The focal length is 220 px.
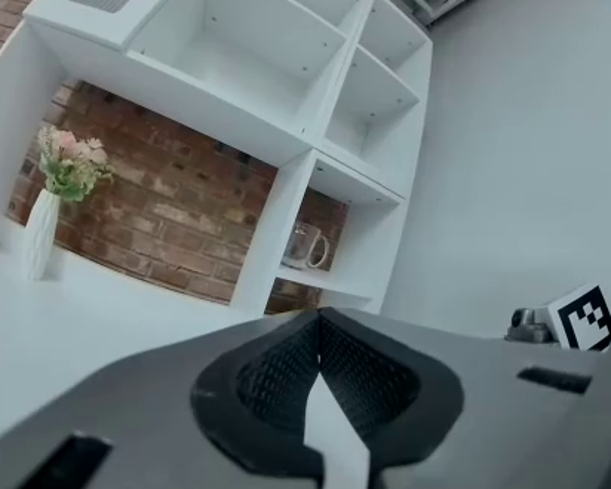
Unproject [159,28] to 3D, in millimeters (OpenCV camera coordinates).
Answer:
(-315, -426, 282)

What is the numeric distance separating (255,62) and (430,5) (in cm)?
121.4

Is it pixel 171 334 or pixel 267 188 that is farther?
pixel 267 188

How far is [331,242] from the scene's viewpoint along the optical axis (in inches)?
32.46

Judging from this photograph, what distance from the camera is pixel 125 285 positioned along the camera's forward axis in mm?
500

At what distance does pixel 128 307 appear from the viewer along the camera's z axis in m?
0.507

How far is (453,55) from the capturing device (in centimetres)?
82.2

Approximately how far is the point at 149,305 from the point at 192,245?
20.6 centimetres

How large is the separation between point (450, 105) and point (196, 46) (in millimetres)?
1106

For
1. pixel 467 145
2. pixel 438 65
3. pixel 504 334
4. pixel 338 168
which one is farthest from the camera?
pixel 438 65

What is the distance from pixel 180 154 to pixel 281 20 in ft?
1.550

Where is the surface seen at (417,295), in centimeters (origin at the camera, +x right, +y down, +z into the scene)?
(42.5, 20.8, 81.4)

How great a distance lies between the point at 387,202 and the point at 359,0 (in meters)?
0.684

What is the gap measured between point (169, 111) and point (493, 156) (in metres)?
1.074

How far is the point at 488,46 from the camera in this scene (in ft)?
2.081

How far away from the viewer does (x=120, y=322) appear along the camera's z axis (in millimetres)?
498

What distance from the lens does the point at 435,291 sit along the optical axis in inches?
29.86

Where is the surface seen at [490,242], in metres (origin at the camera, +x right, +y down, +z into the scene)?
(0.612, 0.017, 0.623)

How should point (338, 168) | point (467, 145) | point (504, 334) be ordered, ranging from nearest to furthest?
1. point (338, 168)
2. point (504, 334)
3. point (467, 145)

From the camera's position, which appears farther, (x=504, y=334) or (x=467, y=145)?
(x=467, y=145)

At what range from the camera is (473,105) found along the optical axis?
716 millimetres

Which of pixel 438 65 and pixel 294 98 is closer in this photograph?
pixel 294 98

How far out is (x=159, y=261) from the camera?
0.600 m
